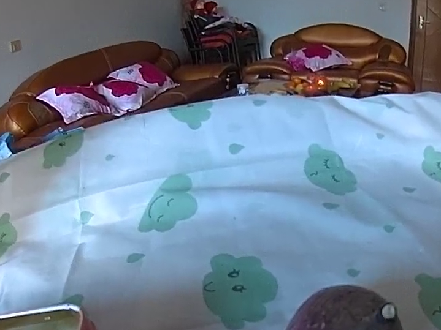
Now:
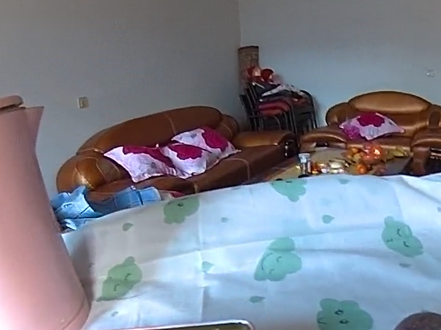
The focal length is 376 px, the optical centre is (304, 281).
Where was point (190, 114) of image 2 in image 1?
[128, 50]
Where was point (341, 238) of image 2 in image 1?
[252, 171]
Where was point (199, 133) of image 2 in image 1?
[136, 68]
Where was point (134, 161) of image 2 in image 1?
[66, 102]
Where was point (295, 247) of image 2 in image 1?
[192, 185]
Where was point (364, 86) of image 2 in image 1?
[312, 18]
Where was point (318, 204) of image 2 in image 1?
[224, 131]
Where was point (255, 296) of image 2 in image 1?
[134, 253]
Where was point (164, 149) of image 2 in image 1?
[98, 87]
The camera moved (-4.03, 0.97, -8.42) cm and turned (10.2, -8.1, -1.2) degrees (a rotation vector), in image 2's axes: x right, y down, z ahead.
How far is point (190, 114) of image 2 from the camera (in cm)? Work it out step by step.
Match in image 1: (128, 50)
Lens distortion: too large to triangulate
Depth by eye ~ 309.3 cm
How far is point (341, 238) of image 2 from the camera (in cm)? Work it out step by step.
Match in image 1: (252, 171)
Lens distortion: too large to triangulate
Depth by eye ~ 42.0 cm
